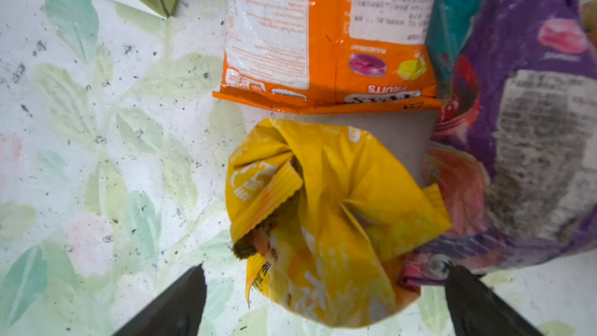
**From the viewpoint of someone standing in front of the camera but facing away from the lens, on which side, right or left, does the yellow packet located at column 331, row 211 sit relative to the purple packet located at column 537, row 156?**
left

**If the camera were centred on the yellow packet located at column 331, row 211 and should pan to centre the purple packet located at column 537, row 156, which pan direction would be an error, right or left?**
left

